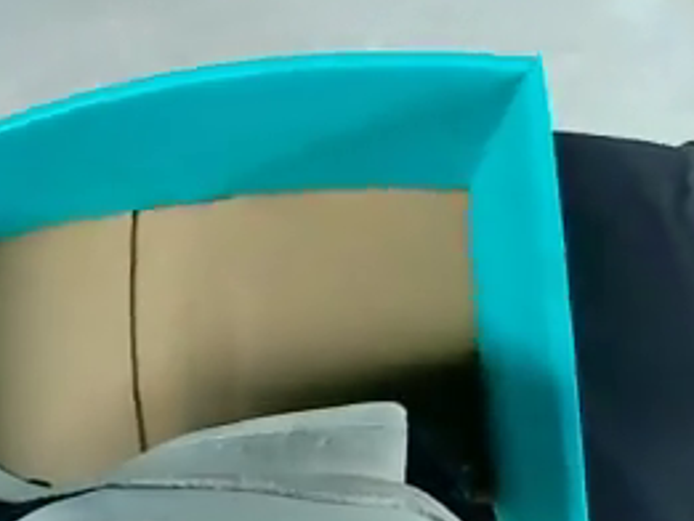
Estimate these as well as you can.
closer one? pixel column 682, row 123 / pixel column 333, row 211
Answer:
pixel column 333, row 211
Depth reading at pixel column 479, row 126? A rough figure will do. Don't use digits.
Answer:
twenty-six centimetres
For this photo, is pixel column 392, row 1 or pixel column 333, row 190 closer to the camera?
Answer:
pixel column 333, row 190
